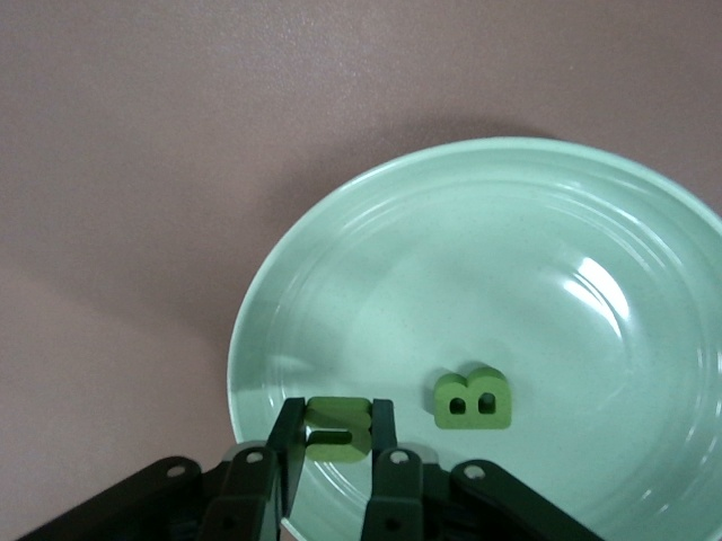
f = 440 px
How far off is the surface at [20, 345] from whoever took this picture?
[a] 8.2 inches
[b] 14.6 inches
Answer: a
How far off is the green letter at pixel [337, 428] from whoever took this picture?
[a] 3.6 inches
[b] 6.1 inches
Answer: b
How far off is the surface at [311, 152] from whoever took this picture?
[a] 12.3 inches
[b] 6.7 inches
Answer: b
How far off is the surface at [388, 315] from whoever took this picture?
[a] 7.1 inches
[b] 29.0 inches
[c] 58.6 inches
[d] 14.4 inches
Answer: a
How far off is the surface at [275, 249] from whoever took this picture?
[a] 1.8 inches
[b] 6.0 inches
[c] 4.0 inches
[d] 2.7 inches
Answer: b
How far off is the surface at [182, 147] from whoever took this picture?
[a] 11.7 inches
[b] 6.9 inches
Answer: b
